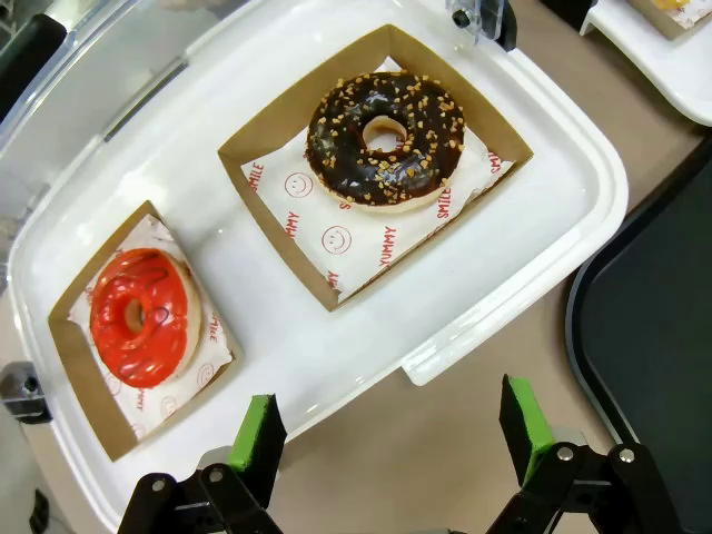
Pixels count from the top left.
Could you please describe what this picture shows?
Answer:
Two glazed donuts, one red and one dark brown with golden sprinkles, sit in paper-lined cardboard trays on a white tray, with a green-tipped gripper in the foreground.
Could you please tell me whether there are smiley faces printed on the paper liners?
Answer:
Yes, there are.
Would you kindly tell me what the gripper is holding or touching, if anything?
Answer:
Nothing; it's open and empty.
Compute the norm of the vector from the point at (485, 22) to the red-glazed donut seen at (140, 317).
Answer:
29.2 cm
Based on this photo, what's the distance between the point at (550, 190) and the point at (508, 37)?
Answer:
9.9 cm
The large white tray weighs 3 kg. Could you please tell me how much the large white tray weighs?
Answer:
3 kg
